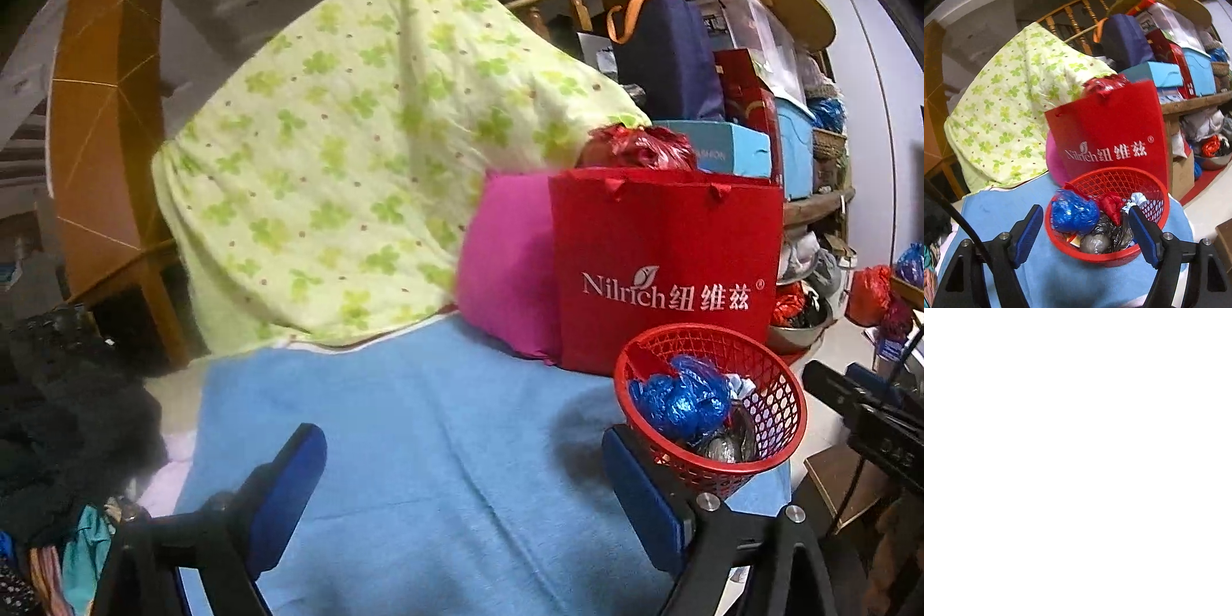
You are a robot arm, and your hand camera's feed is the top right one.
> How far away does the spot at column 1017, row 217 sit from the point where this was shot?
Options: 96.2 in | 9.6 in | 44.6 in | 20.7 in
20.7 in
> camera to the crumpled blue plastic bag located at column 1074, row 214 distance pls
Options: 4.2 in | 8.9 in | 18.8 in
8.9 in
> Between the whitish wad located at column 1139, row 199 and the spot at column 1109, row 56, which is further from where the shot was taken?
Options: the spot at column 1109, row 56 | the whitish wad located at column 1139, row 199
the spot at column 1109, row 56
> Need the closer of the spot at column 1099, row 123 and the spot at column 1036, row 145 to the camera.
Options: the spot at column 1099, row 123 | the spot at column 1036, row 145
the spot at column 1099, row 123
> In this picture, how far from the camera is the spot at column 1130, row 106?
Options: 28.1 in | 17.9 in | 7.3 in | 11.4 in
11.4 in
